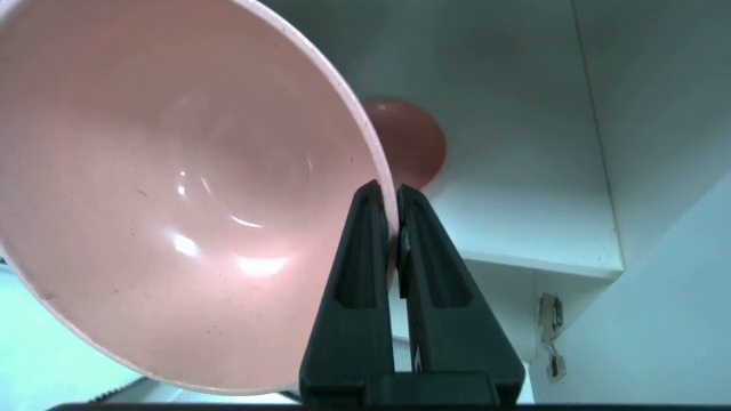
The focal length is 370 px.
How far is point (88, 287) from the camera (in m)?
0.150
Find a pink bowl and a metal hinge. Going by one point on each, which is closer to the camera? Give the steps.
Pink bowl: at (191, 152), depth ≈ 16.6 cm
Metal hinge: at (549, 301), depth ≈ 45.6 cm
Depths: 16.6 < 45.6
Answer: pink bowl
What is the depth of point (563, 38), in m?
0.470
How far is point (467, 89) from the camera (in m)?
0.444
